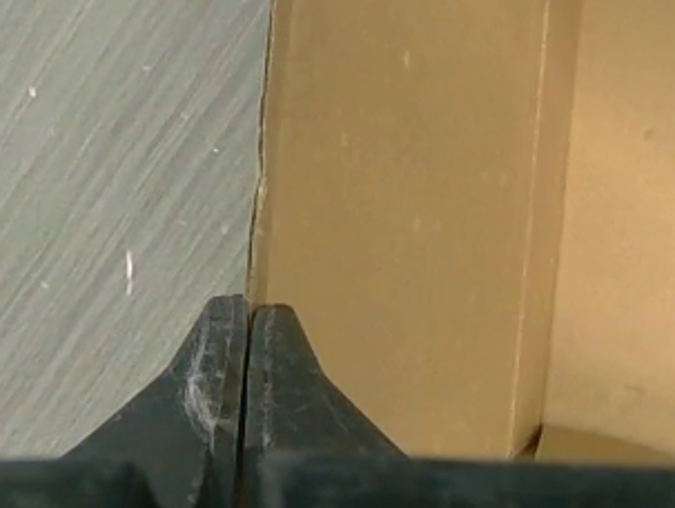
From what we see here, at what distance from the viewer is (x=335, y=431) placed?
91 mm

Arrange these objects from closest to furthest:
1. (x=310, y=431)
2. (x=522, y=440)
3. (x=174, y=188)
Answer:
(x=310, y=431) → (x=522, y=440) → (x=174, y=188)

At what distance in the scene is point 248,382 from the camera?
4.19 inches

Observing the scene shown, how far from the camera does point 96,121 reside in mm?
478

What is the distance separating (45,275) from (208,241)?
10.4 centimetres

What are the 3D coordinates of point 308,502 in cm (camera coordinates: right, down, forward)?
(-0.1, 1.1, 4.0)

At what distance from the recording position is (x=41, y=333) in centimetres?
48.9

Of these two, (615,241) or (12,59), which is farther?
(12,59)

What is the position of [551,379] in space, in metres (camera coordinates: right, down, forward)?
(0.095, 0.056, 0.409)

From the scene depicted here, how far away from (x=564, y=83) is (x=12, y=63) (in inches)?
12.23

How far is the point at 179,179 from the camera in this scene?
1.522ft

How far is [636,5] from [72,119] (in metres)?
0.298

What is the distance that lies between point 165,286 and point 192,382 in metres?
0.370

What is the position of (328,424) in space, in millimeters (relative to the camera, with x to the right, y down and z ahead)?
(-1, 18, 92)

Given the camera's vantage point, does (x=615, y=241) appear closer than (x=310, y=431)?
No

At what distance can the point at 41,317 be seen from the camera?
489mm

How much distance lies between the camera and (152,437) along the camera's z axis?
0.087m

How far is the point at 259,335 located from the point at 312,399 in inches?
1.05

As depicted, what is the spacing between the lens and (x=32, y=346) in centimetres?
49.0

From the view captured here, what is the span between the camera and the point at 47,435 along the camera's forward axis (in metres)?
0.488

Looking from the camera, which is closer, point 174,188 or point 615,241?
point 615,241

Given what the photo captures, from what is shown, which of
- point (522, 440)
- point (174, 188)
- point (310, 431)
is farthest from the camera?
point (174, 188)

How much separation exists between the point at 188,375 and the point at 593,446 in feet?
1.069
